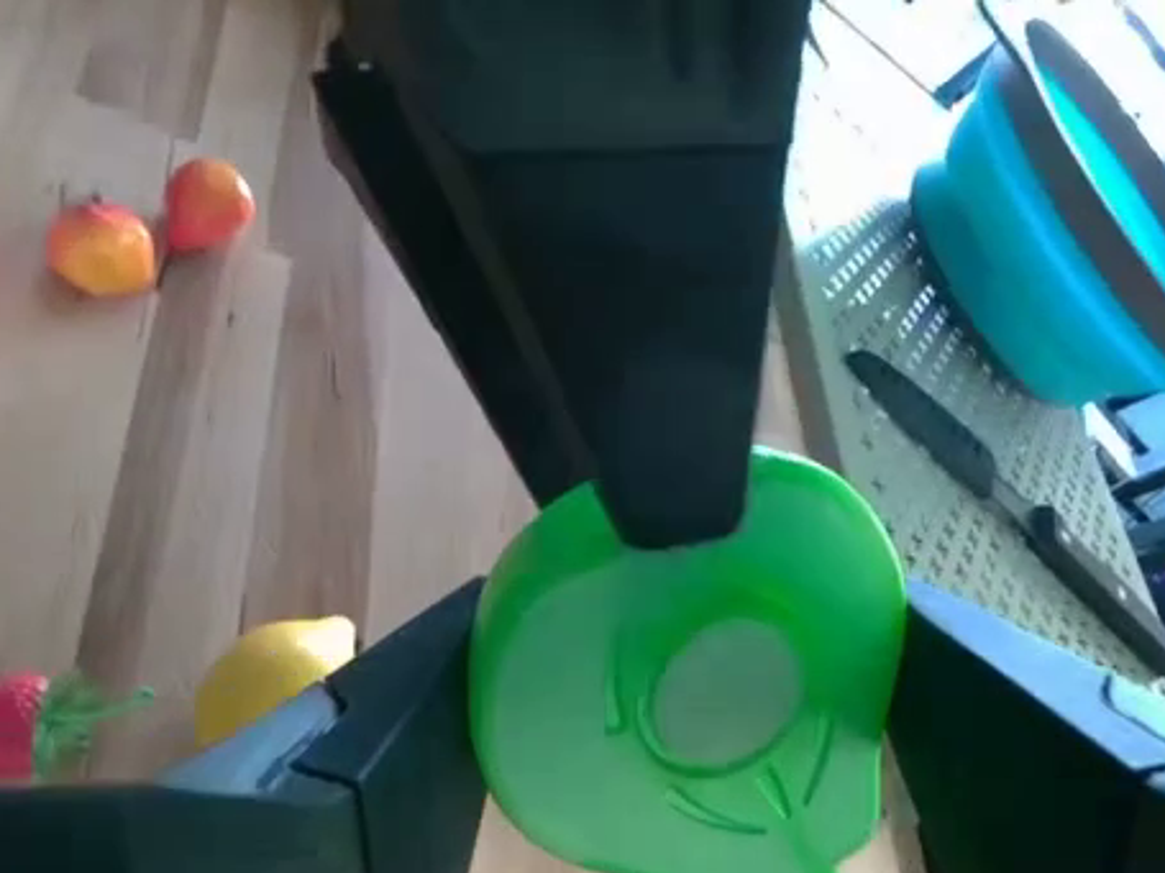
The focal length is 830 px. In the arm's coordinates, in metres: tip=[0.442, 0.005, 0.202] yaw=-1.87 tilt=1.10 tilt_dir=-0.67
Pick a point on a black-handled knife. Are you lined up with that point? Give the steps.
Black-handled knife: pixel (925, 421)
Where the gripper would land if it went straight down: (700, 601)
Error right in the image ≈ 0.161 m
Error up in the image ≈ 0.139 m
Image right, in the arm's axes = (cos(yaw), sin(yaw)) = (cos(-1.87), sin(-1.87)) = (-0.295, -0.956)
Image up, in the arm's axes = (-sin(yaw), cos(yaw)) = (0.956, -0.295)
Move = error right × image right + error up × image up = 0.161 × (-0.295, -0.956) + 0.139 × (0.956, -0.295) = (0.085, -0.195) m
New position = tip + move = (0.442, 0.005) + (0.085, -0.195) = (0.527, -0.190) m
Distance to move = √(0.085² + (-0.195)²) = 0.213 m
Lined up (within 0.02 m)? 0.213 ≥ 0.02, so no
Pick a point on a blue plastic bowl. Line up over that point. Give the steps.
Blue plastic bowl: pixel (1092, 285)
Where the gripper would land if it went straight down: (700, 601)
Error right in the image ≈ 0.202 m
Error up in the image ≈ 0.187 m
Image right, in the arm's axes = (cos(yaw), sin(yaw)) = (cos(-1.87), sin(-1.87)) = (-0.295, -0.956)
Image up, in the arm's axes = (-sin(yaw), cos(yaw)) = (0.956, -0.295)
Move = error right × image right + error up × image up = 0.202 × (-0.295, -0.956) + 0.187 × (0.956, -0.295) = (0.119, -0.248) m
New position = tip + move = (0.442, 0.005) + (0.119, -0.248) = (0.561, -0.243) m
Distance to move = √(0.119² + (-0.248)²) = 0.275 m
Lined up before the move (within 0.02 m)? 0.275 ≥ 0.02, so no
